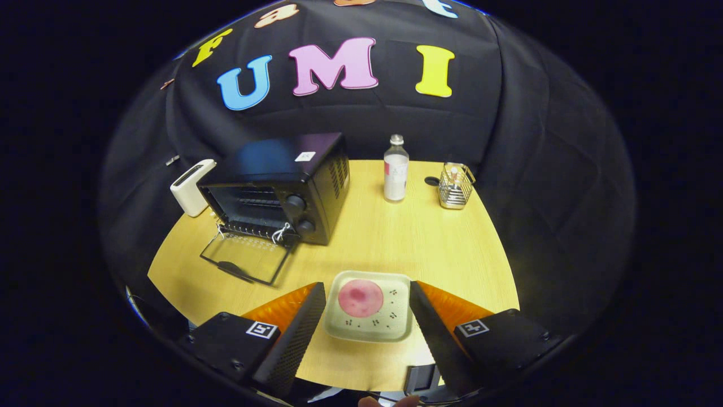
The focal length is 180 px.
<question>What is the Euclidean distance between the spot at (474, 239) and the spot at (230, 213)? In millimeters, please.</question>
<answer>653mm.</answer>
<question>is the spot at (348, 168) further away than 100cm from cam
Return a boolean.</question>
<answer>False</answer>
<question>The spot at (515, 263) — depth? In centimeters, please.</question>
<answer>67.6cm.</answer>
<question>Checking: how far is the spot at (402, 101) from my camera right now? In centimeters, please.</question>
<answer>62.8cm.</answer>
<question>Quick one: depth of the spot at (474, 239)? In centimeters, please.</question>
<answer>38.0cm.</answer>
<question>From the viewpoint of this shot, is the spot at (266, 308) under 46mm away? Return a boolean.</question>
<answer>False</answer>
